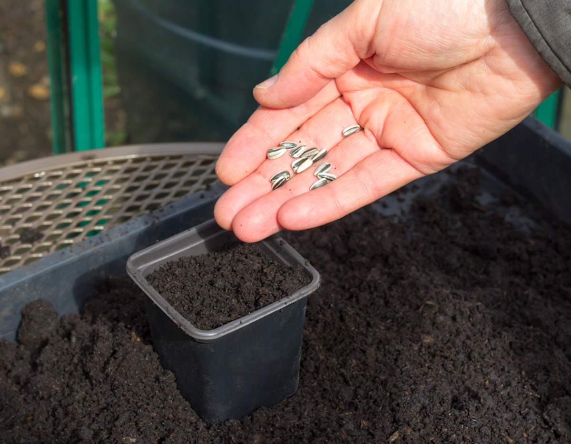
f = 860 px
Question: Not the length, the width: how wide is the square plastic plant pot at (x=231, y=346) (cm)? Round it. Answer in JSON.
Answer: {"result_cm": 10}

